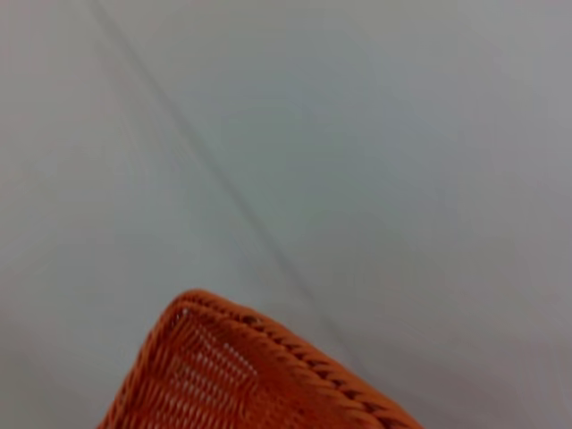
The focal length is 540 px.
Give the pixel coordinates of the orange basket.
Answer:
(231, 376)

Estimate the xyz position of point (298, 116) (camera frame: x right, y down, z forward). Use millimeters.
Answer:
(4, -59, 322)

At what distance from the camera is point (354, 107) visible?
301 millimetres

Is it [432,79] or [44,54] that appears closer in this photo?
[432,79]

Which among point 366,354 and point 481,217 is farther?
point 366,354

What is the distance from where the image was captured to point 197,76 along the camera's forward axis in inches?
13.69

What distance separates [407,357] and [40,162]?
0.33 m

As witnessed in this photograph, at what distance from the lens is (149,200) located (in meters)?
0.43

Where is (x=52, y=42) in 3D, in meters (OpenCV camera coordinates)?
(-0.176, -0.127, 0.401)

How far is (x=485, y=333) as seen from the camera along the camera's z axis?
314mm

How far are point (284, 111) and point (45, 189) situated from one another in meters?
0.26

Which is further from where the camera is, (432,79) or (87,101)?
(87,101)

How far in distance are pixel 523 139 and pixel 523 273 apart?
72mm

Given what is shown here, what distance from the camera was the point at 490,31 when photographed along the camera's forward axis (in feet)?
0.83

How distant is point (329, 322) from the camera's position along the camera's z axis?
15.74 inches

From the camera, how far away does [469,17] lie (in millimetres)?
256

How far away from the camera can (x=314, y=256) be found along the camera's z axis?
1.202 feet

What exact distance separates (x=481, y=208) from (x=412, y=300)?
8.0cm
